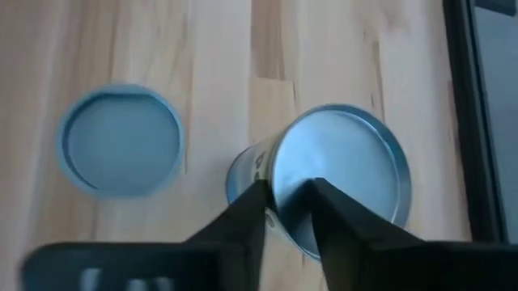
> Does the extended centerline of the gripper come within 2 inches of the can seen at (337, 145)?
yes
